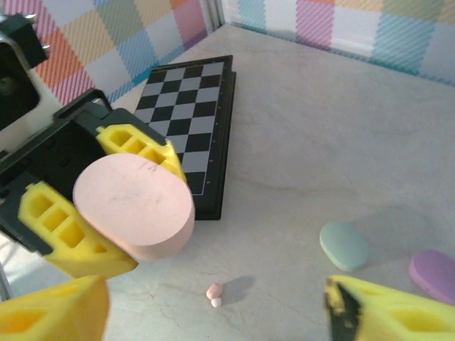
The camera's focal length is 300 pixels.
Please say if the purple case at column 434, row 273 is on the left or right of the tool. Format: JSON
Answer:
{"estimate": "right"}
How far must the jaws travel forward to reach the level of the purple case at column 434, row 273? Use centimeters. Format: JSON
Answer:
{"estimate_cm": 15.8}
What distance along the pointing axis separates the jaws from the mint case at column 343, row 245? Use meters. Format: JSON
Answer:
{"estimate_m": 0.201}
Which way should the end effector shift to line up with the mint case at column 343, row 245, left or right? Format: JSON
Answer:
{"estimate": "right"}
